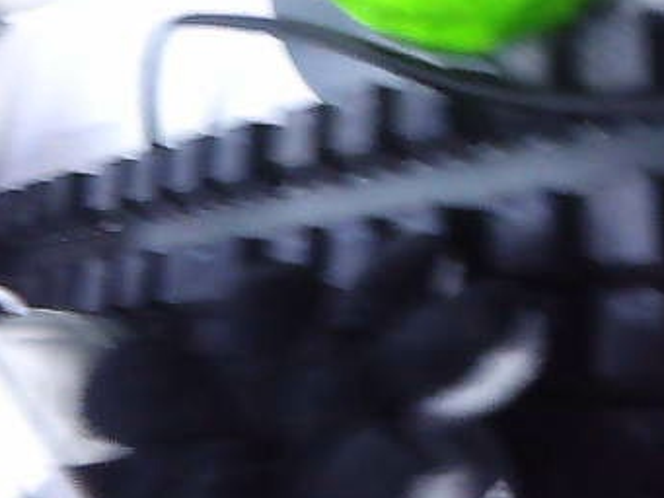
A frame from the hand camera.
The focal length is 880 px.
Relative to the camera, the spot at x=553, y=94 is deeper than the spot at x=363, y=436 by four centimetres.
